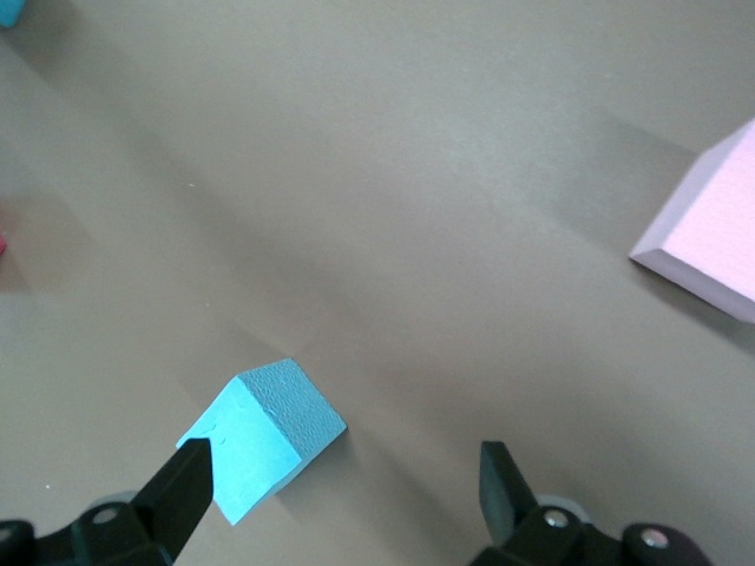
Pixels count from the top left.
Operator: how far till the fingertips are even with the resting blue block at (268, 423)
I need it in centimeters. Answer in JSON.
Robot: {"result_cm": 8.2}
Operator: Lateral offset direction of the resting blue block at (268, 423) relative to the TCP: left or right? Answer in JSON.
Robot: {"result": "left"}
